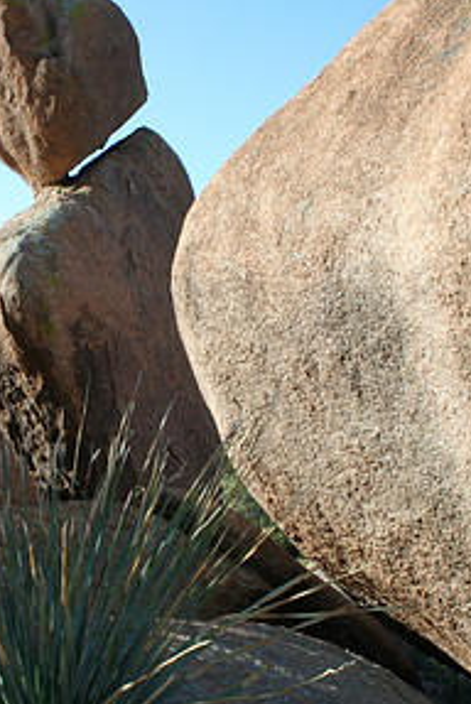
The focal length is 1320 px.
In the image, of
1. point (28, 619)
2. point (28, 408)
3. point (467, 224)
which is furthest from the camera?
point (28, 408)

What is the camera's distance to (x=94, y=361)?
29.4 ft

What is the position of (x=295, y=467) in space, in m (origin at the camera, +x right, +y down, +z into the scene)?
(0.26, 0.51, 5.84)

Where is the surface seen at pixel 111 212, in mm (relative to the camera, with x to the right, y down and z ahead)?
(-922, -1034, 9859)

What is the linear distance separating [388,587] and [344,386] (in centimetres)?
97

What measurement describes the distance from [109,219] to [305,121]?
159 inches

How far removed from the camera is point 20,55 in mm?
9809

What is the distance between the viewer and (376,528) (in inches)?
223

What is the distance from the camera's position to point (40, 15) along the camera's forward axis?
9.82 metres

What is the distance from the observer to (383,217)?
530cm

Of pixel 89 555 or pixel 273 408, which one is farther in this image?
pixel 273 408

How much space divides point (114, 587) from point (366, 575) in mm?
2270

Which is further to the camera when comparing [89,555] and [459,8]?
[459,8]

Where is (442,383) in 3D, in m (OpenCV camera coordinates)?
(0.80, 0.13, 5.18)

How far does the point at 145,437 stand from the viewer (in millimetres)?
9077

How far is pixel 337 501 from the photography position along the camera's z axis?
5752 millimetres

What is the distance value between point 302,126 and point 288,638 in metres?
2.31

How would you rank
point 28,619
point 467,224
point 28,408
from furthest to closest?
point 28,408 → point 467,224 → point 28,619

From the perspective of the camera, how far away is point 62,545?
3952mm

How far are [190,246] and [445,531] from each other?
69.8 inches

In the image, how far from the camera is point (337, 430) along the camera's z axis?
5.61 meters

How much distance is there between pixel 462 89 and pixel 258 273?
3.68 ft
